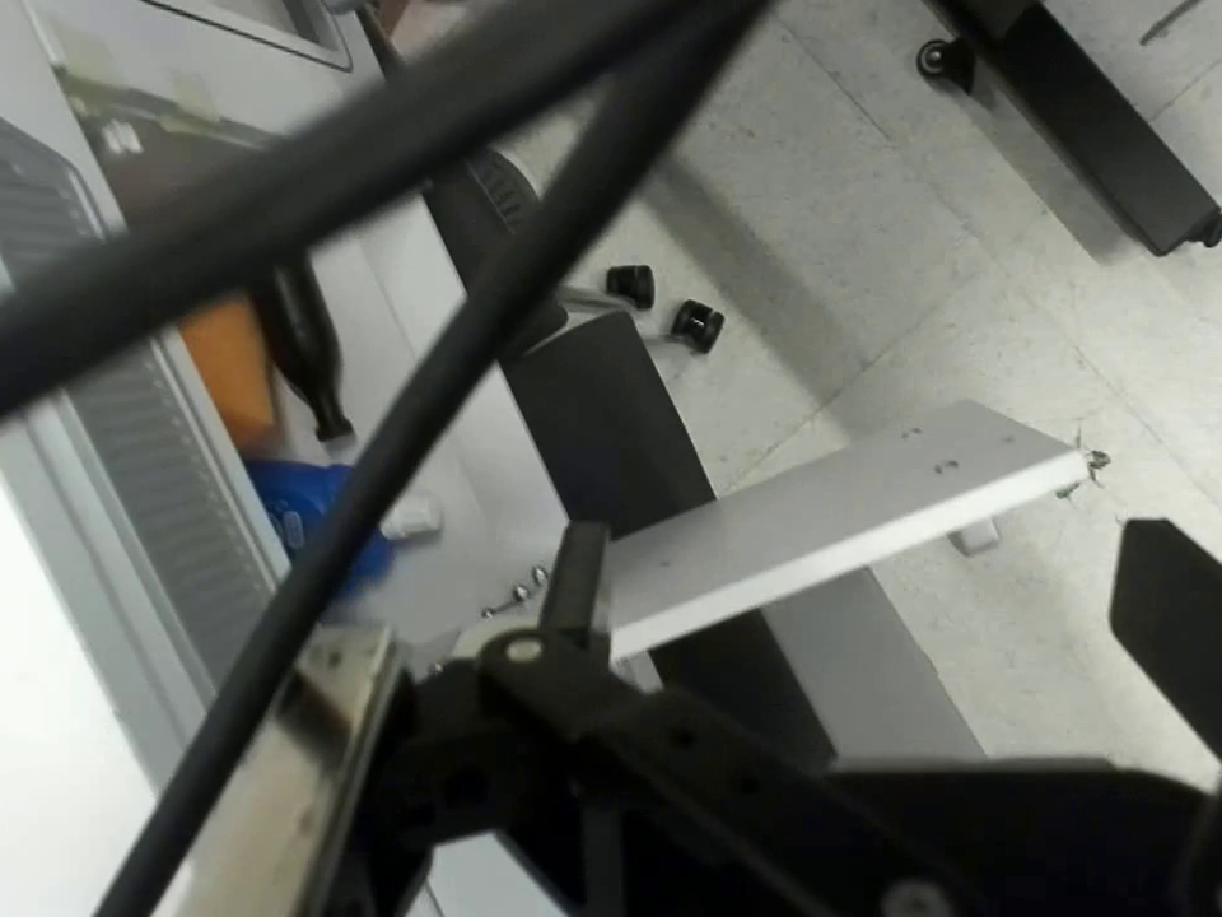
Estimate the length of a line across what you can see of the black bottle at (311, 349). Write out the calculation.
Physical size ≈ 3.0 cm
Edges: (275, 363), (336, 341)
Size in the image = √((336 - 275)² + (363 - 341)²) = 65 px
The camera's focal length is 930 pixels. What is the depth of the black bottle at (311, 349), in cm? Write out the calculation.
Distance = focal length · physical size / size in the image = 930 · 3.0 / 65 = 42.9 cm
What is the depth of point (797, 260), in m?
1.069
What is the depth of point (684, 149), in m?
1.069
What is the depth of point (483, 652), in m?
0.114
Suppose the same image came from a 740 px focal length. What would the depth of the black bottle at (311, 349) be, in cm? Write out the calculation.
Distance = focal length · physical size / size in the image = 740 · 3.0 / 65 = 34.2 cm
